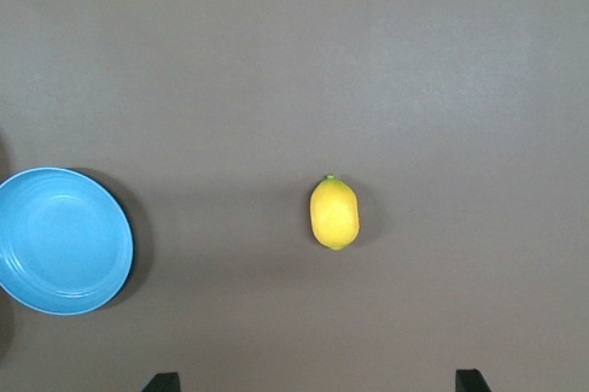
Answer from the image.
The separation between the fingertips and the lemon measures 397 millimeters.
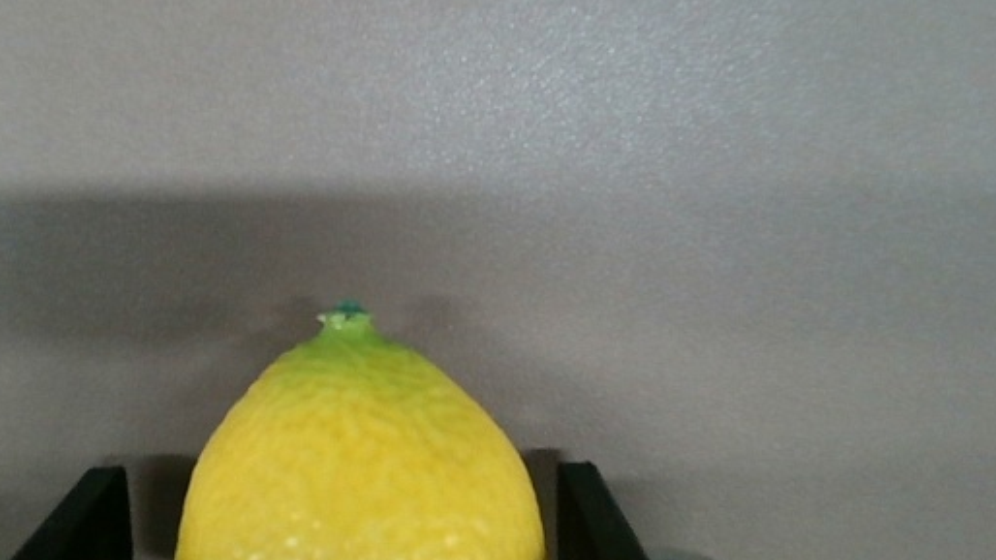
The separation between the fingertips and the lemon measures 70 millimeters.
